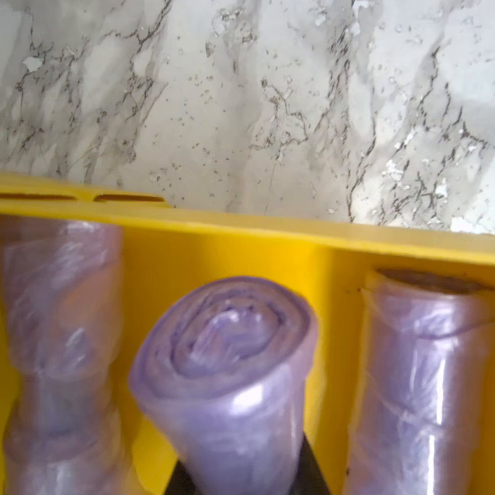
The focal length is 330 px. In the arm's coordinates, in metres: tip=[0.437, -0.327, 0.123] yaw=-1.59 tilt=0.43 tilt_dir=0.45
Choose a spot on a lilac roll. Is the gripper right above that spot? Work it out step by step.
Lilac roll: at (216, 416)
Where the gripper would land: (276, 315)
Offset right in the image ≈ 0.004 m
Offset up in the image ≈ 0.026 m (as if seen from straight overhead; perspective puts the point's pixel below the landing spot)
Image right, in the arm's axes = (cos(yaw), sin(yaw)) = (cos(-1.59), sin(-1.59)) = (-0.019, -1.000)
Image up, in the arm's axes = (-sin(yaw), cos(yaw)) = (1.000, -0.019)
Move = offset right * image right + offset up * image up = 0.004 * (-0.019, -1.000) + 0.026 * (1.000, -0.019) = (0.026, -0.004) m
Target = tip + move = (0.437, -0.327) + (0.026, -0.004) = (0.463, -0.331) m
Length of the move = sqrt(0.026^2 + (-0.004)^2) = 0.026 m
Lined up (within 0.02 m)? 0.026 >= 0.02, so no
